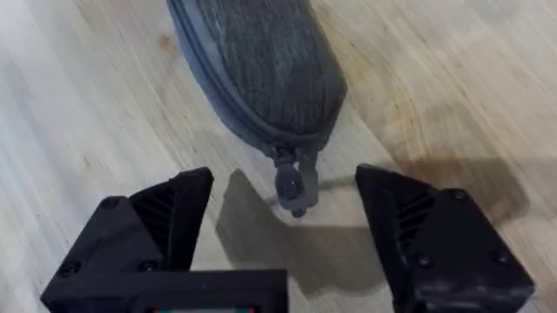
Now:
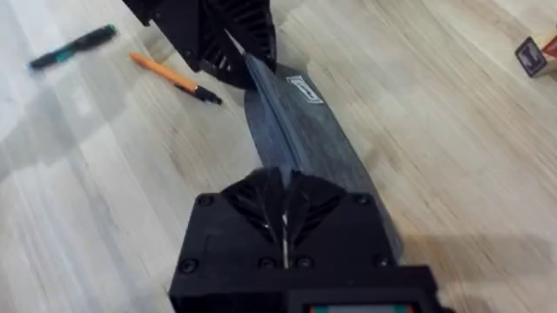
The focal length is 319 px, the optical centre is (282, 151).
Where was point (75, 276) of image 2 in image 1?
[2, 154]
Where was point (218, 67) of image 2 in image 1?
out of view
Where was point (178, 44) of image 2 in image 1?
out of view
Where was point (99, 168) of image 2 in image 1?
[10, 33]
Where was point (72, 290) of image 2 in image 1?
[2, 168]
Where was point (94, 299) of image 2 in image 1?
[22, 176]
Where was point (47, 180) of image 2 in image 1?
out of view
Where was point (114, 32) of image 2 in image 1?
out of view
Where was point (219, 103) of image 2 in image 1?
out of view
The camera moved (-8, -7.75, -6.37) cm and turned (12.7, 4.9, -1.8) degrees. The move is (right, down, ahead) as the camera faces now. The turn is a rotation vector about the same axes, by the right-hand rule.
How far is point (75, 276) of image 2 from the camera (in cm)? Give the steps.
Match in image 1: (2, 154)
Lens distortion: small
Without the rotation = (2, 154) rotated by (-12.7, -4.9, 1.8) degrees = (-60, 219)
Parallax in x = -60 - 75 = -135 px
Pixels from centre = -60 - 282 = -342 px
Depth = (focal length * move right - pixels from centre * move ahead) / parallax = (319 * (-8) - (-342) * (-6.37)) / (-135) = (-2552 - 2178.54) / (-135) = -4730.54 / (-135) = 35.0 cm
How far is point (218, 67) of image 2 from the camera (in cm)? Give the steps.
Match in image 1: out of view, so can't triangulate
Depth by eye: about 25.6 cm
